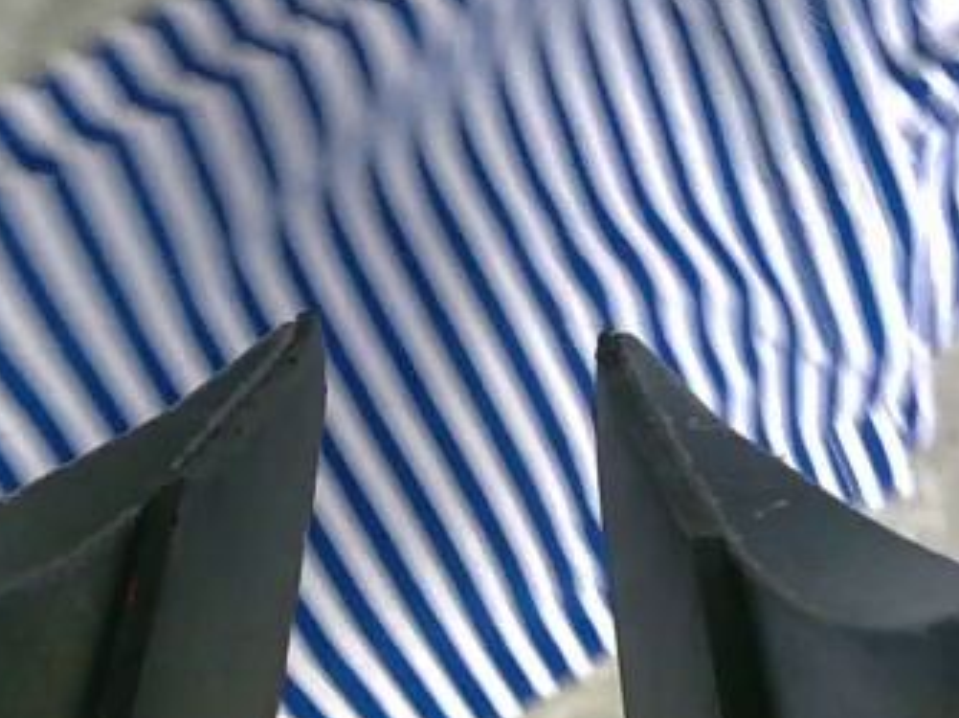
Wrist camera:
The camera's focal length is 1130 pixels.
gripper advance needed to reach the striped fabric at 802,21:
11 centimetres.
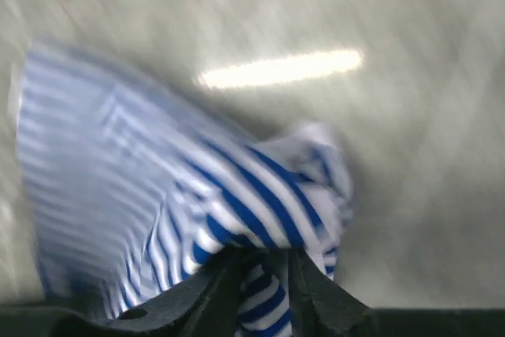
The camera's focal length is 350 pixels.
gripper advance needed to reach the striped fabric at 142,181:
4 centimetres.
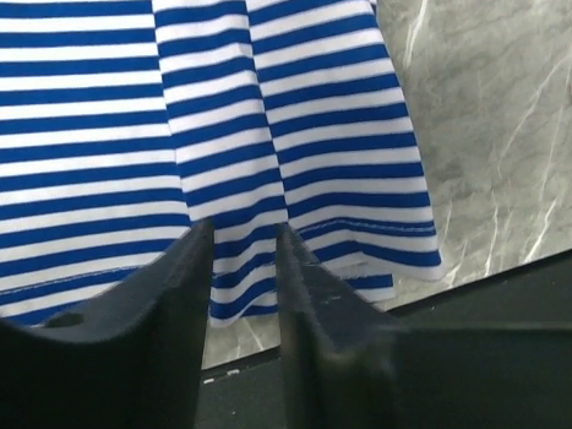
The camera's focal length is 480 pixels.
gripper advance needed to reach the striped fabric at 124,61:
6 centimetres.
